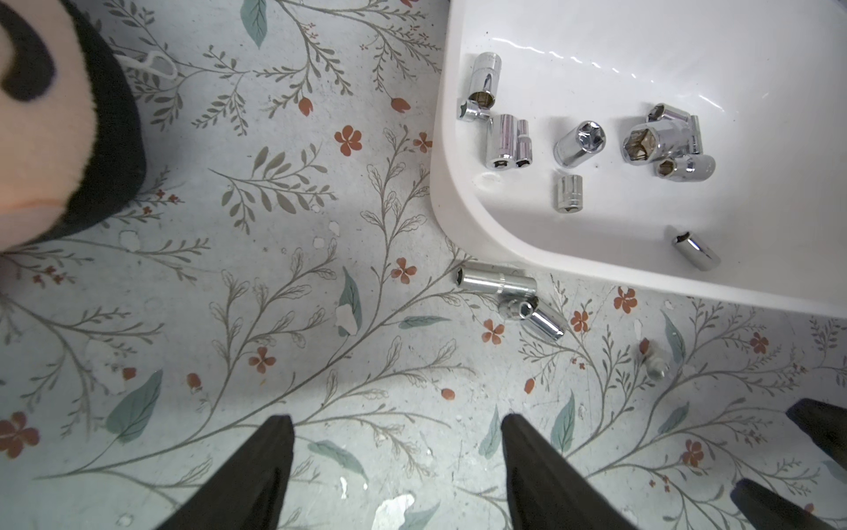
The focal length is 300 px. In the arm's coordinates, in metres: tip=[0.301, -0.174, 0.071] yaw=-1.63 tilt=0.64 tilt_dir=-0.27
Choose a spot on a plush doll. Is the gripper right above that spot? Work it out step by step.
Plush doll: at (72, 149)
Going straight down, the gripper lands at: (385, 381)
Error right in the image ≈ -0.109 m
Error up in the image ≈ 0.085 m
Image right, in the arm's axes = (cos(yaw), sin(yaw)) = (cos(-1.63), sin(-1.63)) = (-0.059, -0.998)
Image up, in the arm's axes = (-sin(yaw), cos(yaw)) = (0.998, -0.059)
Move = error right × image right + error up × image up = -0.109 × (-0.059, -0.998) + 0.085 × (0.998, -0.059) = (0.091, 0.104) m
Goal = tip + move = (0.301, -0.174) + (0.091, 0.104) = (0.392, -0.070) m
Length of the move = √(0.091² + 0.104²) = 0.138 m
Lined up (within 0.02 m)? 0.138 ≥ 0.02, so no
